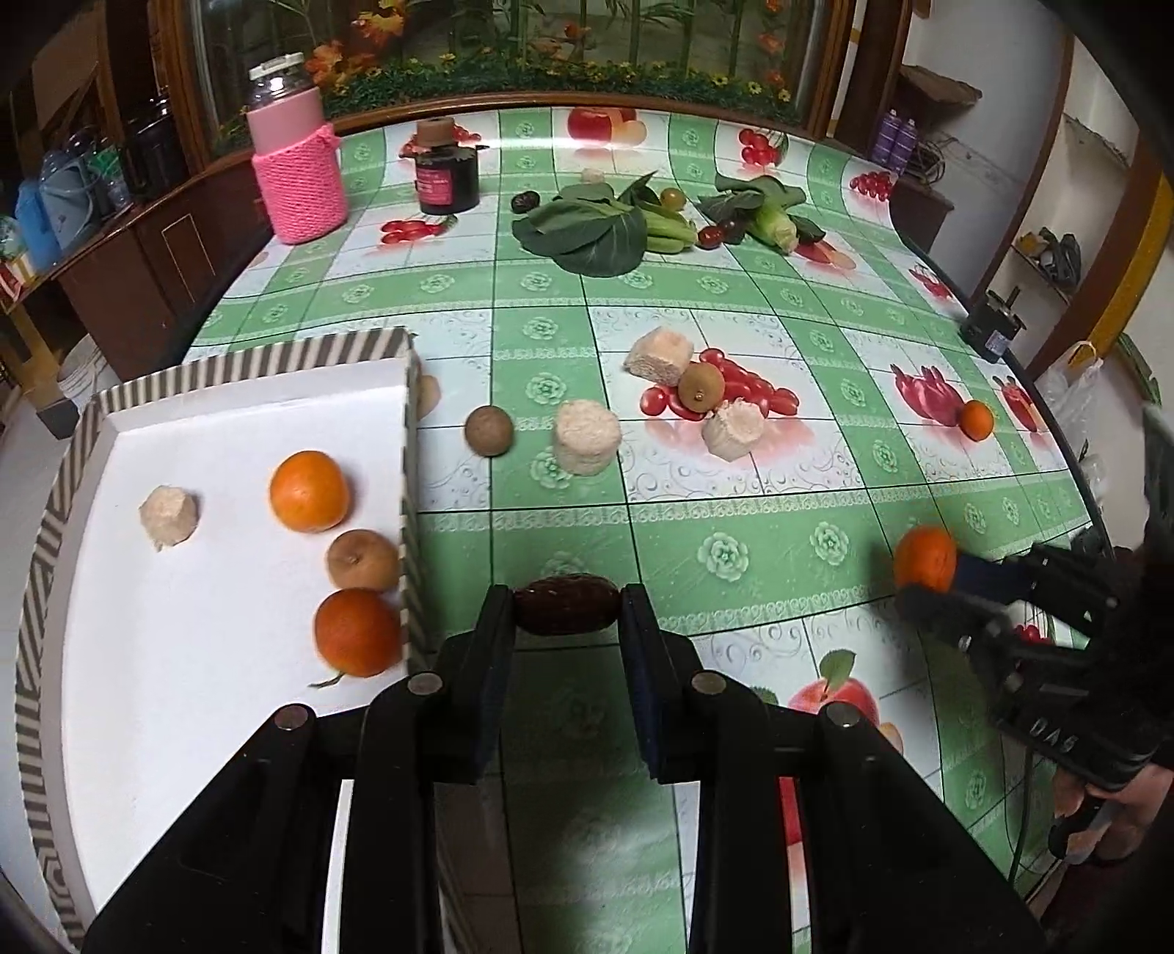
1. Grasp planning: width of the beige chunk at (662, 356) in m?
0.03 m
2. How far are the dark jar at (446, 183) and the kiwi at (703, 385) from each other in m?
0.29 m
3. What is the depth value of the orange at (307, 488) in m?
0.15 m
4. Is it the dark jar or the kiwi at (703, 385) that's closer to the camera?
the kiwi
